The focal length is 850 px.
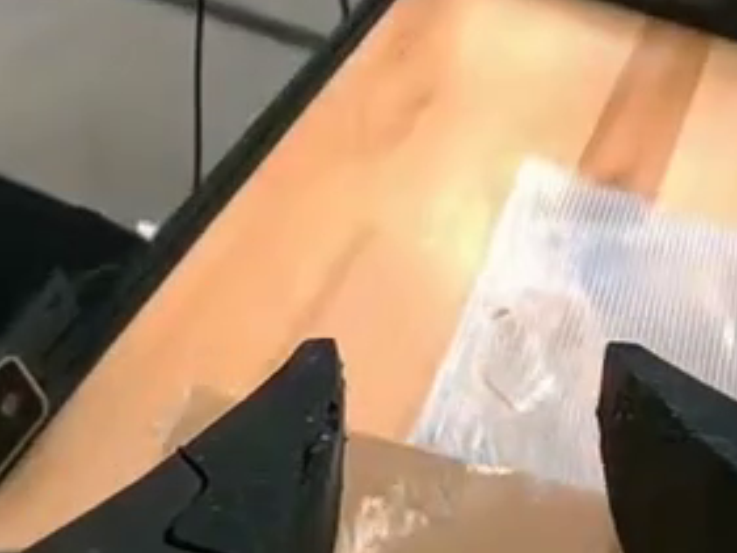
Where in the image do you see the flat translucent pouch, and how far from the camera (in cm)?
[596,297], 40.0 cm

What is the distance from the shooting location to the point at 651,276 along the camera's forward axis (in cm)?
40.8

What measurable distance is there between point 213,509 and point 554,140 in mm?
425

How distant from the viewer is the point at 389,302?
1.307 ft

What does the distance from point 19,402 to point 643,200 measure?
1.011ft

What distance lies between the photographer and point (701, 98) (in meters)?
0.487

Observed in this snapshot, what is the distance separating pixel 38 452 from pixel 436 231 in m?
0.204

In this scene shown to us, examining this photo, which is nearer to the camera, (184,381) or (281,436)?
(281,436)

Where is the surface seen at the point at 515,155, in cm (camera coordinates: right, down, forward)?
(8.0, -6.5, 45.6)

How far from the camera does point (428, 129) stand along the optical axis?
0.468m

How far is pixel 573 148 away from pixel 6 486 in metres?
0.319

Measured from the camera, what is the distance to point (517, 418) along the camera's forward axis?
0.364 metres

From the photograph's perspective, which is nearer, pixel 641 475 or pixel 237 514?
pixel 237 514

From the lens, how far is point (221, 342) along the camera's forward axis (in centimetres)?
38.4

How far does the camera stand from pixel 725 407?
8.3 centimetres

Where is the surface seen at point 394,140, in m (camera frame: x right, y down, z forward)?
(0.015, -0.074, 0.462)

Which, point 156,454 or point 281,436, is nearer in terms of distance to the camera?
point 281,436

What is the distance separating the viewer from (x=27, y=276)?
41.5 cm
